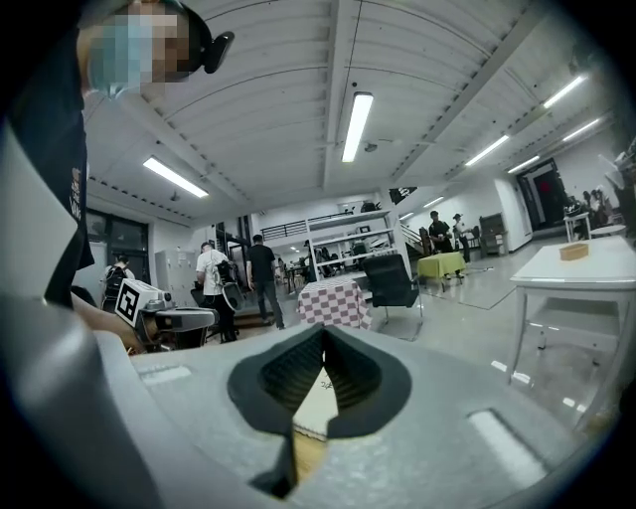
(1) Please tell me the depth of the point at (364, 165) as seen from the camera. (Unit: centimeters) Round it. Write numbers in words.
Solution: three hundred three centimetres
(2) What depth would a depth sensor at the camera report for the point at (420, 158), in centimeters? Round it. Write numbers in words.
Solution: two hundred sixty-two centimetres
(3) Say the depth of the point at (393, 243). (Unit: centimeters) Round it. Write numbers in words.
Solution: three hundred fifty centimetres
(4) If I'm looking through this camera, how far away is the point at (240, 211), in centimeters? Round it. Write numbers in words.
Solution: three hundred sixty-two centimetres
